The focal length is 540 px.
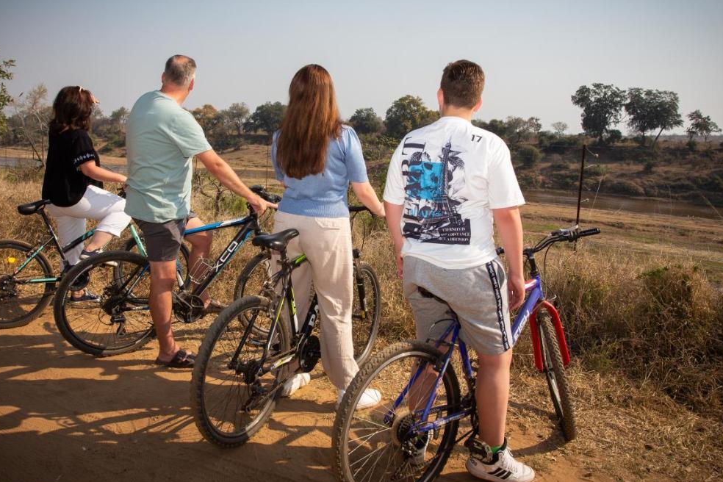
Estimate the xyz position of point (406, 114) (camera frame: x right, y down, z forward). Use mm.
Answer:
(2260, -6369, 26988)

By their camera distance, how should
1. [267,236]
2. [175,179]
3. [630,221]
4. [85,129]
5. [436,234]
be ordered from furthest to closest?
[630,221]
[85,129]
[175,179]
[267,236]
[436,234]

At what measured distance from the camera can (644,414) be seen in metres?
3.96

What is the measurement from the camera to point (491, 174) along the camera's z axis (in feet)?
8.05

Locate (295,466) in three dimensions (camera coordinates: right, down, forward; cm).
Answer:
(-38, 129, 309)

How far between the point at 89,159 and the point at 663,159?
42403 mm

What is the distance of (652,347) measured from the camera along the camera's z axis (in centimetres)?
482

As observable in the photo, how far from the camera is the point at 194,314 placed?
14.7 ft

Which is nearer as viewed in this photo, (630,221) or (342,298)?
(342,298)

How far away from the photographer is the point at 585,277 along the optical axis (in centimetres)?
553

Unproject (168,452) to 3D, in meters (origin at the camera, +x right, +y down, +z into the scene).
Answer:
(-1.13, 1.24, 3.14)

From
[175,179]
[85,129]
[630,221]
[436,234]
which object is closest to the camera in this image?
[436,234]

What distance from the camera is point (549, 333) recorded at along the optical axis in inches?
132

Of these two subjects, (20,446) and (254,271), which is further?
(254,271)

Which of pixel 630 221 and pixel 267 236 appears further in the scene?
pixel 630 221

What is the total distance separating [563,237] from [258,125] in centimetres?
3411

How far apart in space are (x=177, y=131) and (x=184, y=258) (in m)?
1.64

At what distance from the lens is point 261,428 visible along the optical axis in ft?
11.4

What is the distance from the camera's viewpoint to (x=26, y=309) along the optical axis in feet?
16.7

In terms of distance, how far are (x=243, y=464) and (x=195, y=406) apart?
47 centimetres

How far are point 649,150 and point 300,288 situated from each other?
133ft

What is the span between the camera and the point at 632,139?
5087 centimetres

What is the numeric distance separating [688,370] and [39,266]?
5711 millimetres
